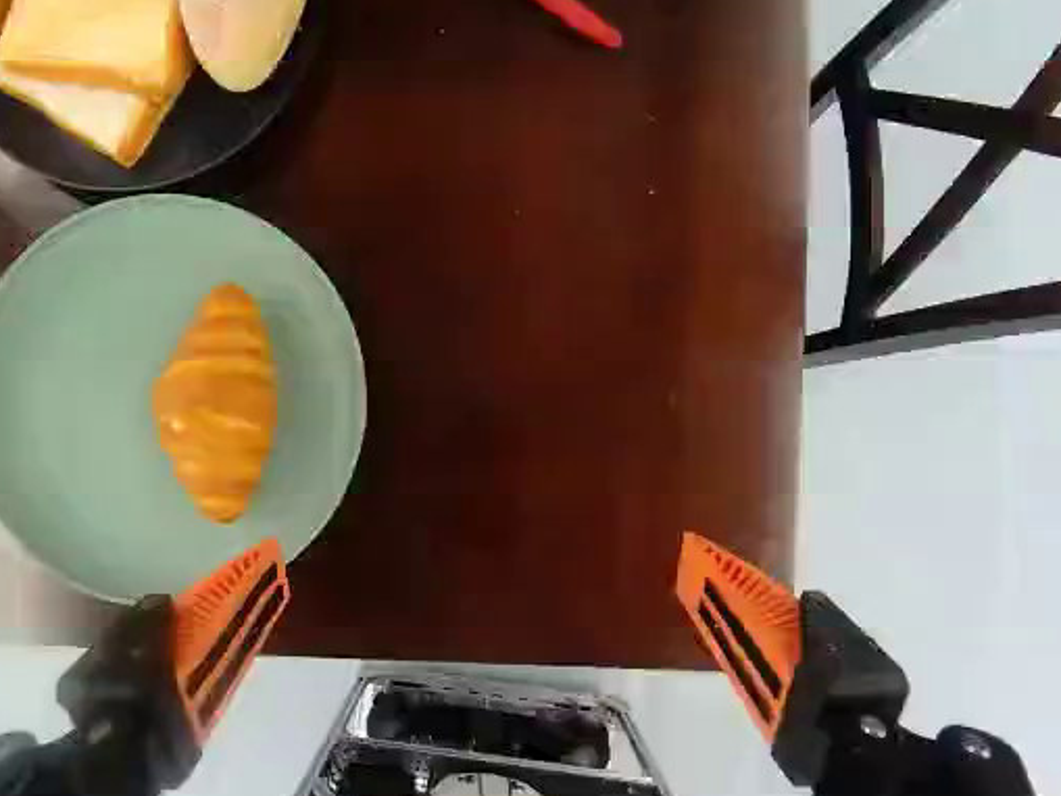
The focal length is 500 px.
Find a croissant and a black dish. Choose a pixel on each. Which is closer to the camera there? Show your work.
Croissant: pixel (217, 401), depth ≈ 27.8 cm
Black dish: pixel (226, 119), depth ≈ 31.4 cm
Depths: 27.8 < 31.4
Closer to the camera: croissant
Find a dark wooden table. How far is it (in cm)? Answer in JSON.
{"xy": [563, 342], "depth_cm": 32.0}
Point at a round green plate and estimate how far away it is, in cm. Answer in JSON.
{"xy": [53, 396], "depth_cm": 31.1}
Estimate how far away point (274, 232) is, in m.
0.30
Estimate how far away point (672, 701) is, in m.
1.05
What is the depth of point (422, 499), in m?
0.32
